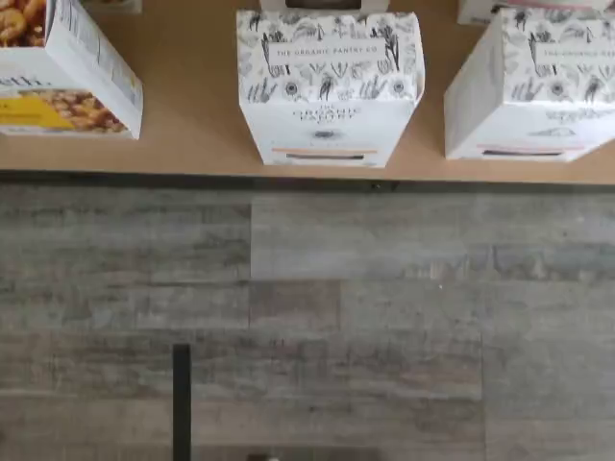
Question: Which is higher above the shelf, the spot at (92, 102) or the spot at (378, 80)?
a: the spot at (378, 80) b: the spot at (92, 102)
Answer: a

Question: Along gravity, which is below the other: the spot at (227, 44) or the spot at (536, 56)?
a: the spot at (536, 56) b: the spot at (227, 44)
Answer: b

